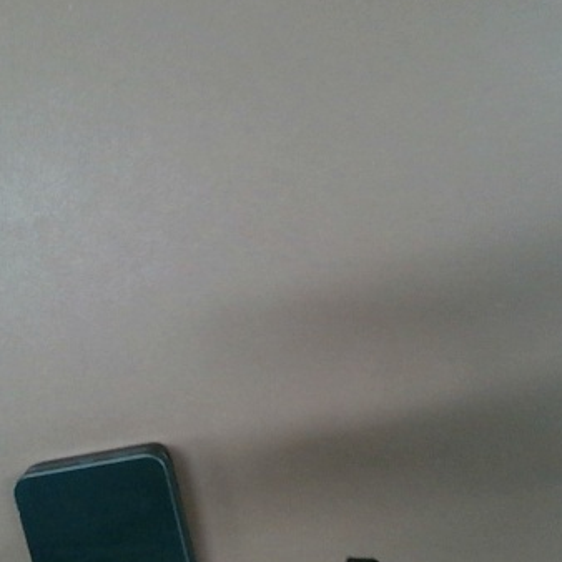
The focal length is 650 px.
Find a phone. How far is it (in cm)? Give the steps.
Pixel: (110, 546)
Edge pixels: (32, 560), (188, 527)
Span in pixels = √((188 − 32)² + (560 − 527)²) = 159 px
Real span ≈ 7.4 cm
Distance from the camera = focal length × real span ÷ span in pixels = 650 × 7.4 ÷ 159 = 30.3 cm
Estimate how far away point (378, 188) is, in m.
0.269
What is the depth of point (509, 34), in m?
0.256
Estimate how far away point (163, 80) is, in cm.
27.0
